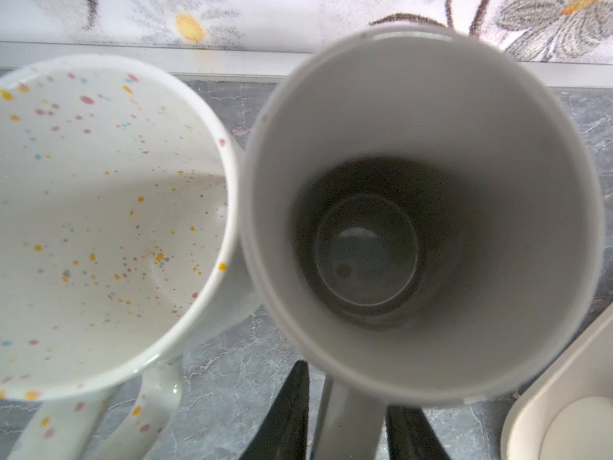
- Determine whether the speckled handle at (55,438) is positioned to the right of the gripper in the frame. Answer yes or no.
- No.
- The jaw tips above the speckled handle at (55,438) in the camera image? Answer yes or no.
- Yes.
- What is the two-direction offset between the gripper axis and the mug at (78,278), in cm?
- Left 10.9 cm, then up 2.3 cm.
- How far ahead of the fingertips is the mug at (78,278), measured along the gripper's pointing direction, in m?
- About 0.022 m.
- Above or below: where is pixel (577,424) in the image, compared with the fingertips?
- Below.
